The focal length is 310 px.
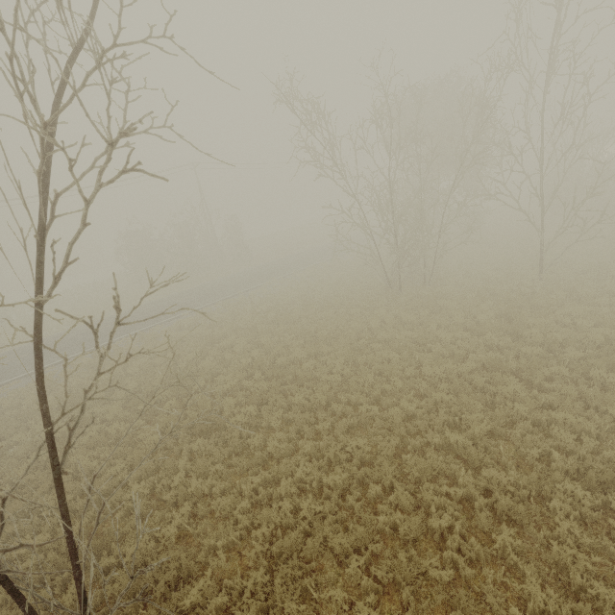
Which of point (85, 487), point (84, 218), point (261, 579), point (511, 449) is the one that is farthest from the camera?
point (511, 449)

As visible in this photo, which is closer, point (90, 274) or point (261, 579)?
point (261, 579)

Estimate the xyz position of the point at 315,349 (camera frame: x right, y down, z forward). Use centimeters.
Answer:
(37, 192, 1410)

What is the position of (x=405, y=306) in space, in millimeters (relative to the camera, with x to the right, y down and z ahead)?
(5288, -78, 16672)

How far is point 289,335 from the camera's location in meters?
15.8

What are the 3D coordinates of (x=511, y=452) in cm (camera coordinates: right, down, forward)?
(525, 372, 791)

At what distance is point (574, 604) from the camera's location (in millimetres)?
4902

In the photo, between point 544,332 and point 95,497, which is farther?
point 544,332

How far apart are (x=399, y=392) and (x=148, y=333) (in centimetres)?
1549

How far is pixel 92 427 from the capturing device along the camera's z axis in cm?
1147

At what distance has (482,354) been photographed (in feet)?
38.6

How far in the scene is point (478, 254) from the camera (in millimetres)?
22641

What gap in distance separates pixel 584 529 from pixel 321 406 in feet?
22.2

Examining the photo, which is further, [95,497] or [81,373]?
[81,373]

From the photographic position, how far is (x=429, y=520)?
626cm

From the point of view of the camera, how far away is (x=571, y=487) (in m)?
6.33

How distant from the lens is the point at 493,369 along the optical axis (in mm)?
10711

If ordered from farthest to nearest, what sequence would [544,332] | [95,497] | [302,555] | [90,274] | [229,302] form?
[90,274] > [229,302] > [544,332] > [95,497] > [302,555]

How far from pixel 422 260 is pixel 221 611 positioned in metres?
23.4

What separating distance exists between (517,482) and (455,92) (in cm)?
3130

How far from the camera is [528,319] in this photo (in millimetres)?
12758

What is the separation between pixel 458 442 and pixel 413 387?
10.0ft
